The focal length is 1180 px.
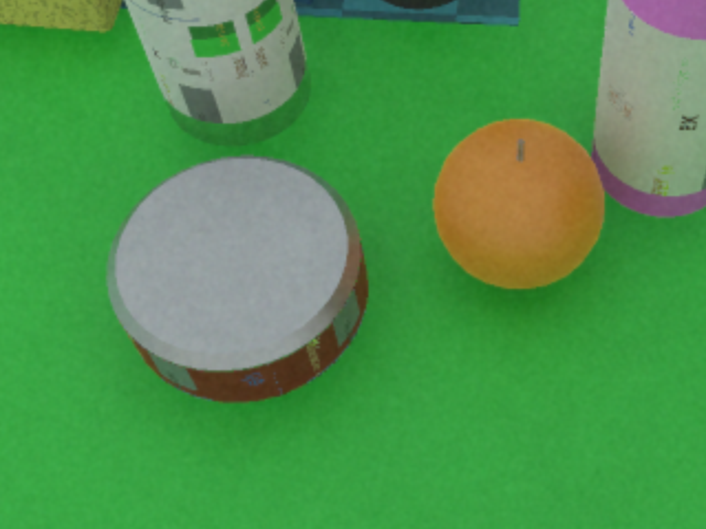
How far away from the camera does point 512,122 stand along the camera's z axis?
1.345ft

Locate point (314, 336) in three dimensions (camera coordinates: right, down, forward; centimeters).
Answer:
(-1.2, 2.4, 39.9)

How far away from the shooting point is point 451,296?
0.44 m

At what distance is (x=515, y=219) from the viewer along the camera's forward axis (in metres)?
0.39

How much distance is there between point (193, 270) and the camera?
41.2 cm

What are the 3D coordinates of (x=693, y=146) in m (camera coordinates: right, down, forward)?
(0.119, -0.042, 0.402)

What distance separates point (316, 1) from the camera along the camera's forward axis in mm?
513

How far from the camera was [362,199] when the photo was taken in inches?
18.16

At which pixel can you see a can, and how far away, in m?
(239, 278), 0.409 m

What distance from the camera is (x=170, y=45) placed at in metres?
0.43

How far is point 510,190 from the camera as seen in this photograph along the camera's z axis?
39.1 cm
